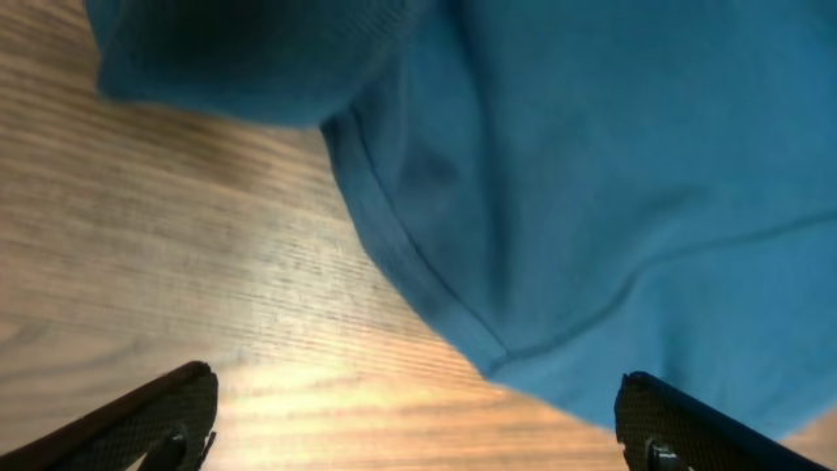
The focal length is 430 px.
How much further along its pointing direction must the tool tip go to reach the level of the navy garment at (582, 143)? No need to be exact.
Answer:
Roughly 0.07m.
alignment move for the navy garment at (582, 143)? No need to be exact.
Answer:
0.05m to the right and 0.04m up, roughly.
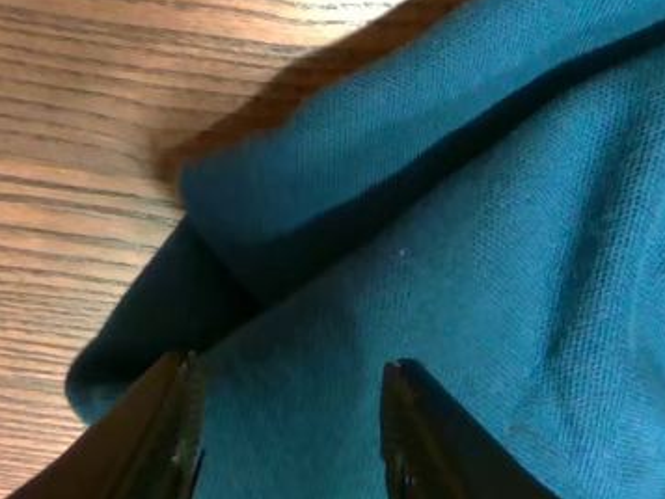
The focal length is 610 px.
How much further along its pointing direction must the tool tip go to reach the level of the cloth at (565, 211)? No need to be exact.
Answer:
Roughly 0.05m.
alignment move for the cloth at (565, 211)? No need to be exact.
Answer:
0.06m to the right and 0.00m up, roughly.
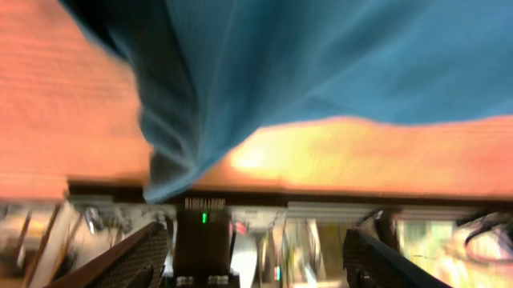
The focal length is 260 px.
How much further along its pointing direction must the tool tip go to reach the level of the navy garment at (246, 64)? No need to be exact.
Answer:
Roughly 0.09m.
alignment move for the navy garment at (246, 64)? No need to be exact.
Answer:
0.01m to the left and 0.05m up, roughly.
